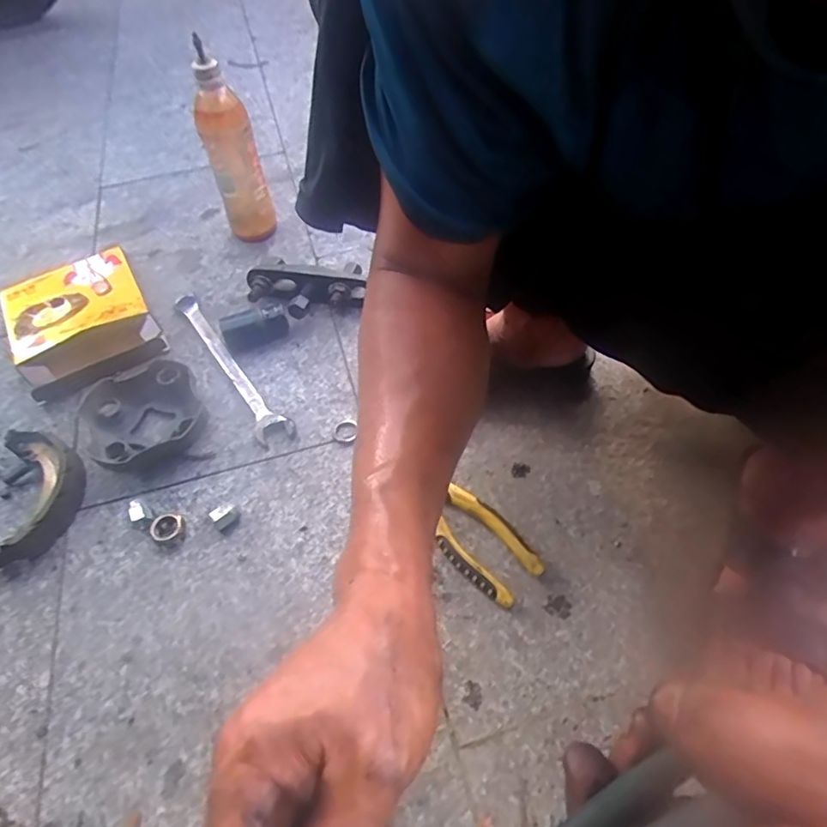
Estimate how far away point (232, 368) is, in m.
0.627
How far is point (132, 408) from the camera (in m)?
0.562
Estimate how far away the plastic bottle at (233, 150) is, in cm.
69.2
